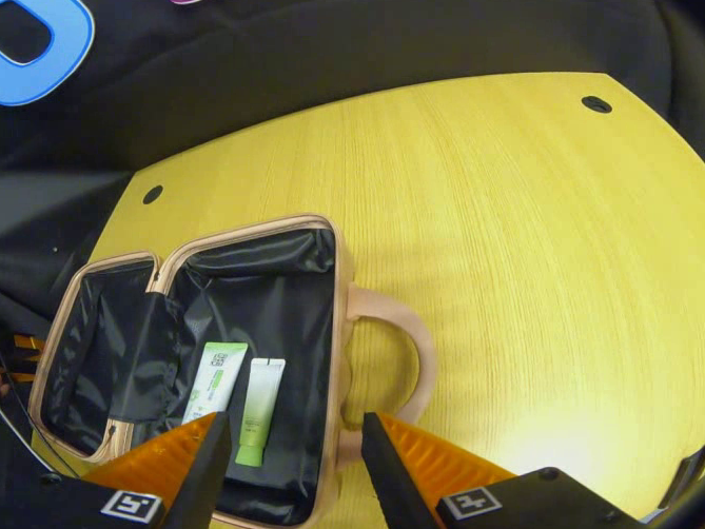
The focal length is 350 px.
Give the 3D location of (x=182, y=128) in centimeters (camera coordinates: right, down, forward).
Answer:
(-31.6, -30.9, 54.6)

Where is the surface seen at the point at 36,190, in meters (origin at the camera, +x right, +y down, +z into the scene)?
(-0.699, -0.206, 0.493)

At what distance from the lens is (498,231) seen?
0.35m

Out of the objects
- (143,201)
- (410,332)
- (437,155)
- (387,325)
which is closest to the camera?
(410,332)

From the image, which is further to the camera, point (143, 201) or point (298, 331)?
point (143, 201)

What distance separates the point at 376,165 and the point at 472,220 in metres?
0.17

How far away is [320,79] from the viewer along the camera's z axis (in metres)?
0.50

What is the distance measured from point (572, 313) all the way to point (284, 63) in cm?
55.3

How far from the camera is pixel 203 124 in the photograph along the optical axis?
55.5cm

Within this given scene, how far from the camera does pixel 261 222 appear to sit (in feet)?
1.08

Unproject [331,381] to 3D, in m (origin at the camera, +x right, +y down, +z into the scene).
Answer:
(-0.013, 0.099, 0.237)

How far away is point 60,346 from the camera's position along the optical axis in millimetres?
340

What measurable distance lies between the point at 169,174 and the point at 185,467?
0.71 meters

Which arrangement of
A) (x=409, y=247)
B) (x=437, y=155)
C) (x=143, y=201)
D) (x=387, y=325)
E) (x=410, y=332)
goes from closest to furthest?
(x=410, y=332) → (x=387, y=325) → (x=409, y=247) → (x=437, y=155) → (x=143, y=201)

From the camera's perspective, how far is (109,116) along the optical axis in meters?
0.44

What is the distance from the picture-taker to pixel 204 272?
364 mm

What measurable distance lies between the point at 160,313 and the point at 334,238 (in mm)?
210

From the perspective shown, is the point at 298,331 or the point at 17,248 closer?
the point at 298,331

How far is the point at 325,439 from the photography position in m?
0.21

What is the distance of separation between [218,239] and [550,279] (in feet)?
1.16

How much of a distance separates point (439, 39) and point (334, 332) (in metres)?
0.53

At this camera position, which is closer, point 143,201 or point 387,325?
point 387,325

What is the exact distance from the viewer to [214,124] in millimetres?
562
